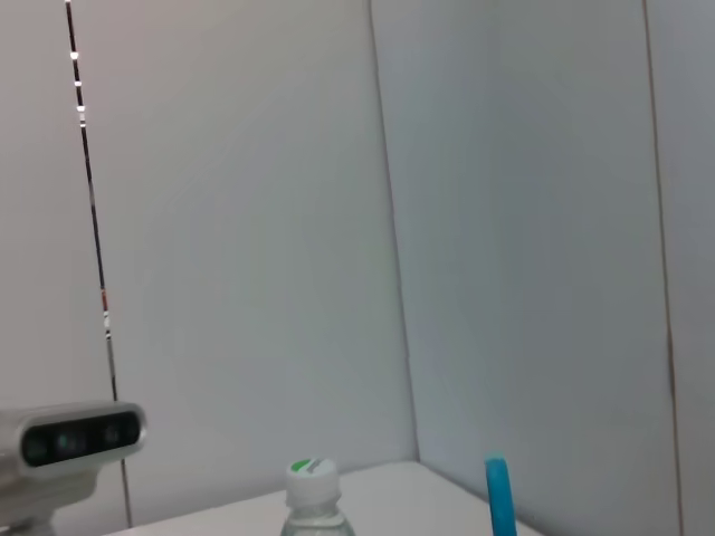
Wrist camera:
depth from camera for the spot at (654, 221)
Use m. It's about 0.536 m away.
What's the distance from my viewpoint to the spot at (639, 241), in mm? Estimated at 550 mm.
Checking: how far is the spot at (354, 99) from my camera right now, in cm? 87.0 cm or so.
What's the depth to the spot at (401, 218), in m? Roughly 0.873 m.
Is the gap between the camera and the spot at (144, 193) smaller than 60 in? Yes
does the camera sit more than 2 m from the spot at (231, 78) No
